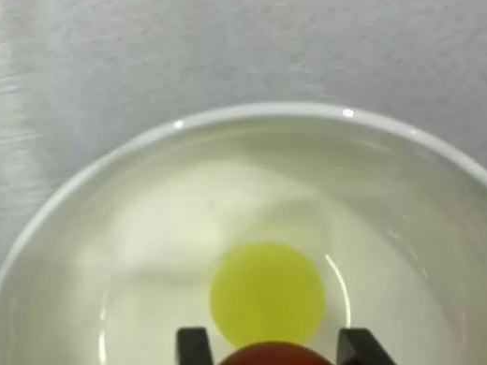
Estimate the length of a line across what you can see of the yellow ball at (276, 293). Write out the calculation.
True size ≈ 4.2 cm
Edges: (209, 296), (324, 291)
Size in pixels = sqrt((324 - 209)^2 + (296 - 291)^2) = 115 px
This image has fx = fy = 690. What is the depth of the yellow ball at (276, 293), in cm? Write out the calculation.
Distance = focal length * true size / size in pixels = 690 * 4.2 / 115 = 25.2 cm
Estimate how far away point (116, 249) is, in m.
0.26
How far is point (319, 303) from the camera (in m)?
0.25
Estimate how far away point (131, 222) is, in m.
0.25
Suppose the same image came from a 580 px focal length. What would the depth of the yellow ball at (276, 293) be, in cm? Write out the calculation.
Distance = focal length * true size / size in pixels = 580 * 4.2 / 115 = 21.2 cm
